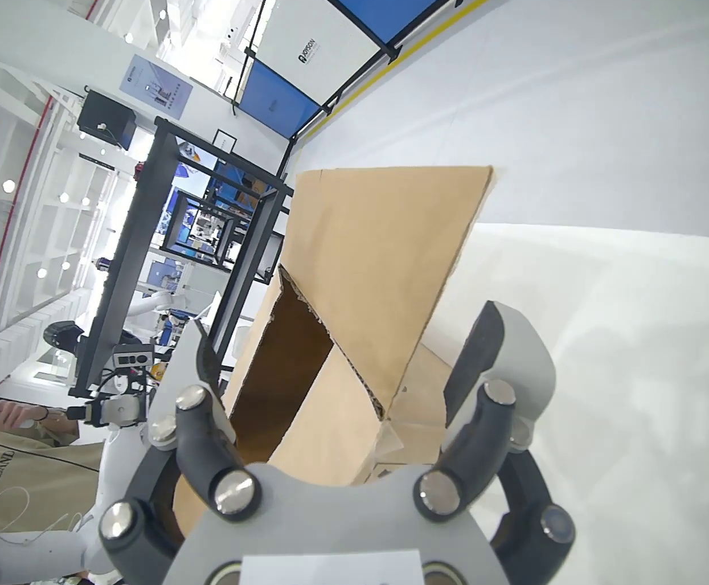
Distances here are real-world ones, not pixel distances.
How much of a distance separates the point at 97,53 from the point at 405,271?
4.184 meters

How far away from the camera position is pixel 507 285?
264 millimetres

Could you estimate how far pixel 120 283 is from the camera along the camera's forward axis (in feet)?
2.382

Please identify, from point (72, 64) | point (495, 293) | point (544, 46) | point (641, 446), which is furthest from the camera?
point (72, 64)

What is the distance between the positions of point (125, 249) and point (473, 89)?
1757mm

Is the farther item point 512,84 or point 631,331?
point 512,84

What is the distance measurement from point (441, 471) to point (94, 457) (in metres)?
1.067

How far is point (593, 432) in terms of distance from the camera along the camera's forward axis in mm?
177

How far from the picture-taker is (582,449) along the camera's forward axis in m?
0.179

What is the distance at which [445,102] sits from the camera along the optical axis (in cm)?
159.8

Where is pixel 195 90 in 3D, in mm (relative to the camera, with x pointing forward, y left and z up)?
(2958, 1830, 2296)

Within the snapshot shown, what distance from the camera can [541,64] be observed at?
1116 mm

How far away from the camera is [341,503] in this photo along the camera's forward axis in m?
0.057

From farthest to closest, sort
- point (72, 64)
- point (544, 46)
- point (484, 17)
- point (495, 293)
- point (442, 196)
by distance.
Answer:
point (72, 64), point (484, 17), point (544, 46), point (495, 293), point (442, 196)

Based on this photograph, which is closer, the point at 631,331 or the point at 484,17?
the point at 631,331

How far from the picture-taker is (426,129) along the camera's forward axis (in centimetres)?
166.5

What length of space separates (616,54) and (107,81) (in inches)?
159.21

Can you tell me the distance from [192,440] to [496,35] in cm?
216.3

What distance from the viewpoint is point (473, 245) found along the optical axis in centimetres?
31.2

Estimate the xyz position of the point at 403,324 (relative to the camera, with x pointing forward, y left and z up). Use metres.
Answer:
(0.120, -0.021, -0.015)

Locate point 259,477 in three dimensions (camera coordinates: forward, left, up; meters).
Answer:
(0.061, 0.021, -0.042)

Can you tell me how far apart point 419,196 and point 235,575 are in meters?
0.126

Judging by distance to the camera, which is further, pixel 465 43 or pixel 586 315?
pixel 465 43
